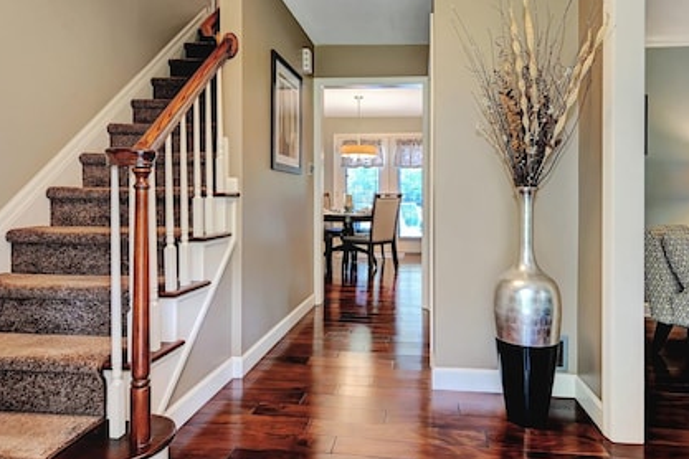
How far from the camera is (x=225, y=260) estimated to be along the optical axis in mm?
2374

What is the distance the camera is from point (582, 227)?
2.13m

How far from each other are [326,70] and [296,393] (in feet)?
9.18

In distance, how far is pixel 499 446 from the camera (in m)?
1.82

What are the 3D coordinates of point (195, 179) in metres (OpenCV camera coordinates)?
(-0.67, -0.24, 2.14)

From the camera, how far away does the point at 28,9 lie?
89.3 inches

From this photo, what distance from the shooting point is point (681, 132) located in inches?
143

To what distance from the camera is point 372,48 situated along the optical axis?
3991 mm

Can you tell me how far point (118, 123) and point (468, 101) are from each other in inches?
83.0

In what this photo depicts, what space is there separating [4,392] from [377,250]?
281 inches

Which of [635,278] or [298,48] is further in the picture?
[298,48]

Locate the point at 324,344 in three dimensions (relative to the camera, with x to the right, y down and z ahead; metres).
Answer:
(-0.12, 0.75, 3.13)

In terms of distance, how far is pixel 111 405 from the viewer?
5.32 ft

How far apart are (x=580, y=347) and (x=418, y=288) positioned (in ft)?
9.53

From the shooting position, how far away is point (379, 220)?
5.49 metres

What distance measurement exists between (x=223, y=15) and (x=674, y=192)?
377cm

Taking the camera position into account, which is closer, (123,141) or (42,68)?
(42,68)

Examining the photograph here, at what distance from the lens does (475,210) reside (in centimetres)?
228

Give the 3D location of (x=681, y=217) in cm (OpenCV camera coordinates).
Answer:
(287, -11, 369)

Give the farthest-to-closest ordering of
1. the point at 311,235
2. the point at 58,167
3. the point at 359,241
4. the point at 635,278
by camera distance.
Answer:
the point at 359,241 > the point at 311,235 > the point at 58,167 > the point at 635,278

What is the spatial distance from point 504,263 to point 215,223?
147 cm

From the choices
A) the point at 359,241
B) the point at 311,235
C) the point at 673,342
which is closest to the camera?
the point at 673,342

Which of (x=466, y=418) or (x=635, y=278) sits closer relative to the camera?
(x=635, y=278)
